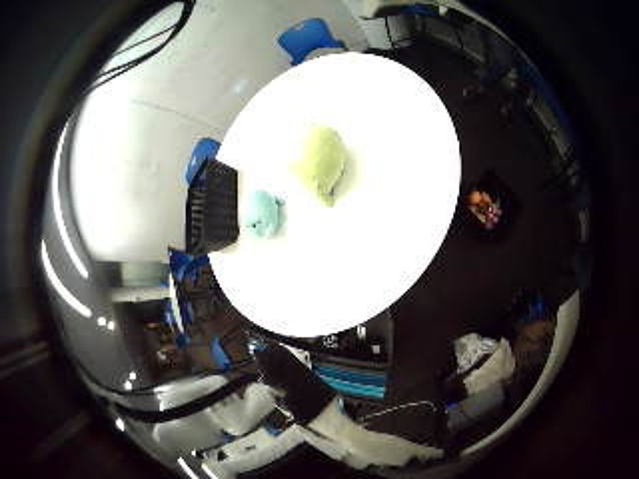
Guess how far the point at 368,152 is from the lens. 274 millimeters
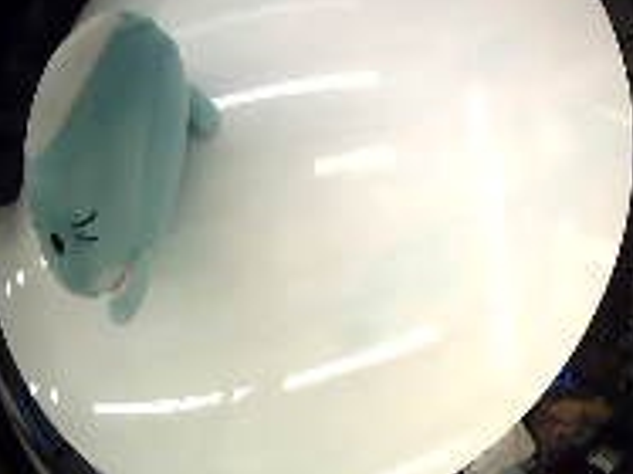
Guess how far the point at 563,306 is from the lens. 151 millimeters
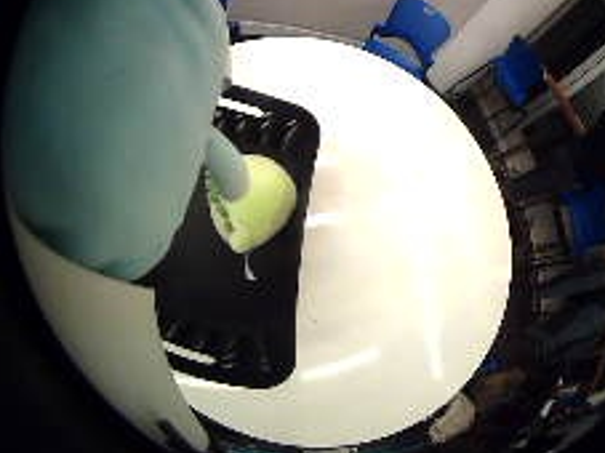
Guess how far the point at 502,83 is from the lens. 701 millimeters
